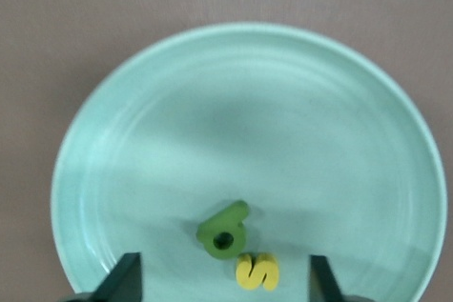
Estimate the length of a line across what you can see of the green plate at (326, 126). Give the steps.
Actual size: about 19.4 cm
Opposite edges: (51, 193), (446, 193)
Size in pixels = 446 - 51 = 395 px
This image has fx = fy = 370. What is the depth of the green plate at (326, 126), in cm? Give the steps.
Depth = focal length * actual size / size in pixels = 370 * 19.4 / 395 = 18.2 cm
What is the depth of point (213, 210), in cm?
20.8
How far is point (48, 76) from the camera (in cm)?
19.5
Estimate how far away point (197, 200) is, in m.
0.21
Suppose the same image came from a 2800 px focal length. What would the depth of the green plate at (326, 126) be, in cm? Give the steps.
Depth = focal length * actual size / size in pixels = 2800 * 19.4 / 395 = 137.5 cm
